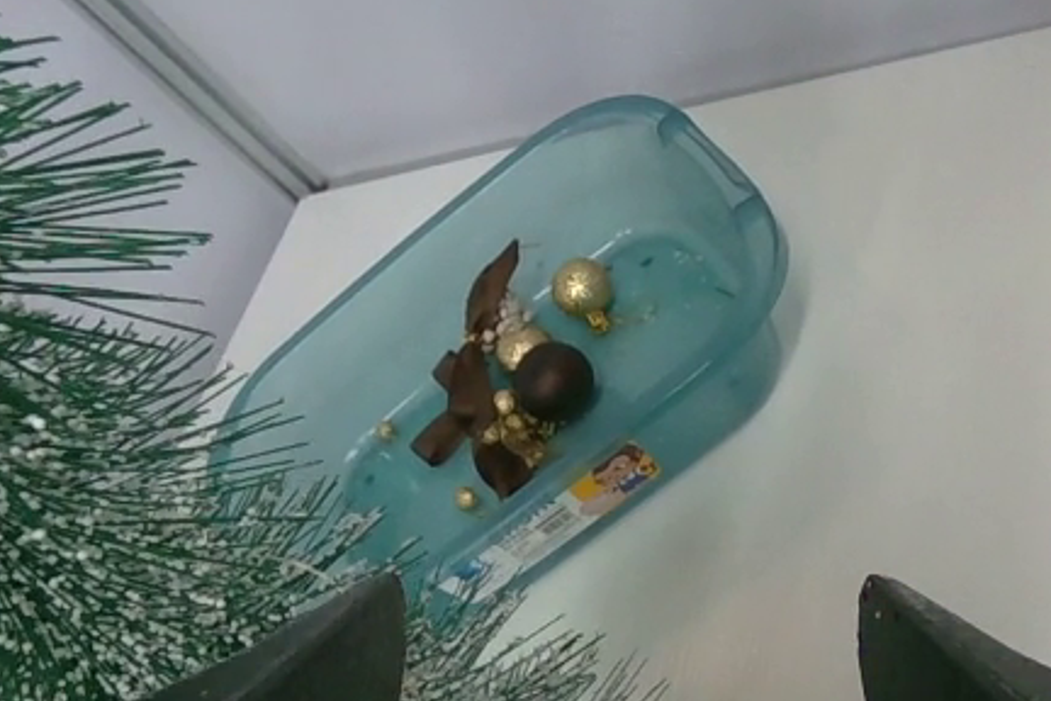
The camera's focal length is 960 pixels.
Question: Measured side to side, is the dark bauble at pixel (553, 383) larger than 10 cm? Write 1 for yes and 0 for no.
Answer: 0

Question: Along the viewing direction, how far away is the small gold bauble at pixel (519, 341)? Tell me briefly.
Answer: Around 58.0 cm.

